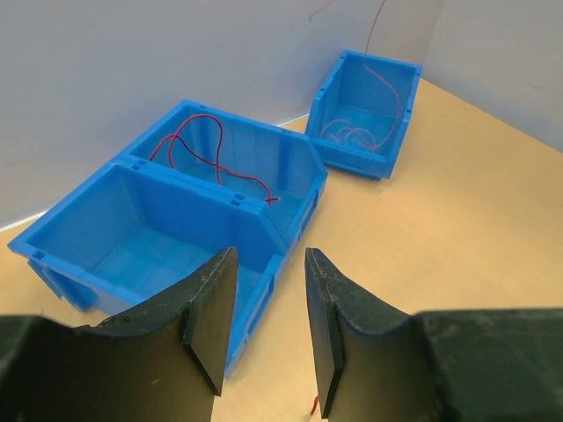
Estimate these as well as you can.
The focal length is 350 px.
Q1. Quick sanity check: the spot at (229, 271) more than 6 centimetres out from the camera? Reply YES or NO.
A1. YES

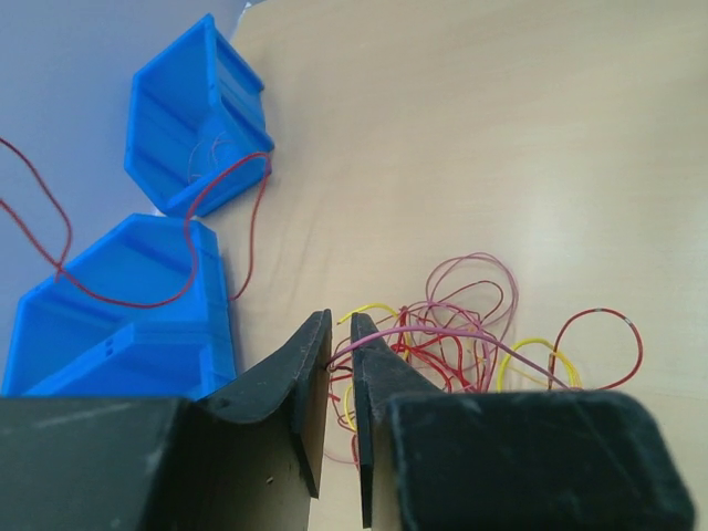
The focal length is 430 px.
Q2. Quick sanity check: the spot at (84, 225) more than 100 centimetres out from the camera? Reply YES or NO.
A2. NO

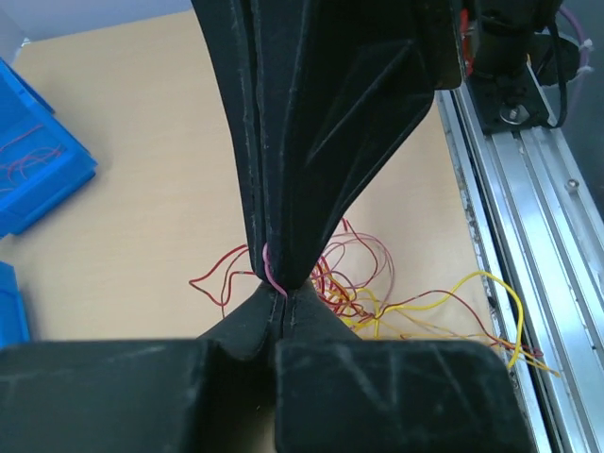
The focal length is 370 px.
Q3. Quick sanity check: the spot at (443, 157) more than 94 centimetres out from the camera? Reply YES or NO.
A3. NO

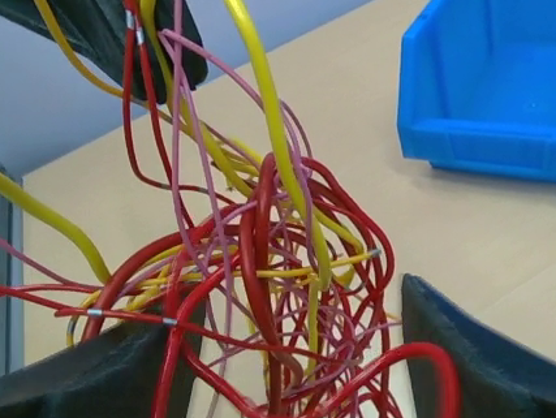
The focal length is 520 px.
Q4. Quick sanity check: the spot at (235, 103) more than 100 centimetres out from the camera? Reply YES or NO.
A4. NO

